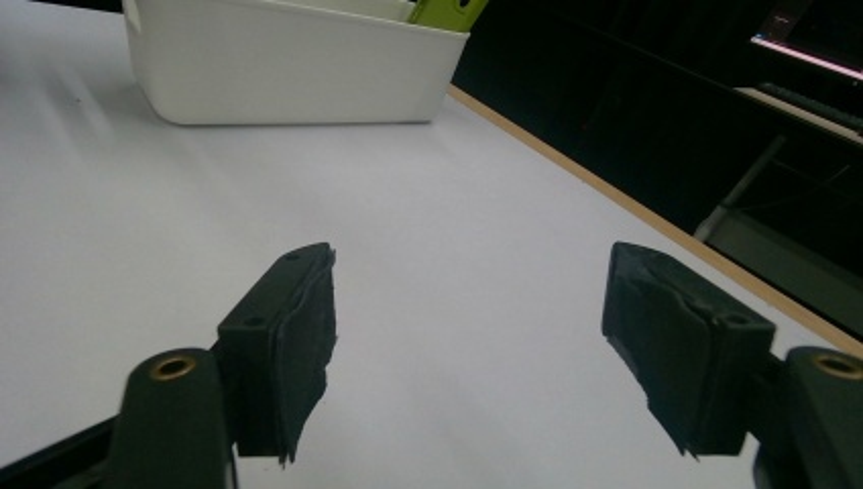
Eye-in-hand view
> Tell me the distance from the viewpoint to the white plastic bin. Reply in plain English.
Somewhere near 0.292 meters.
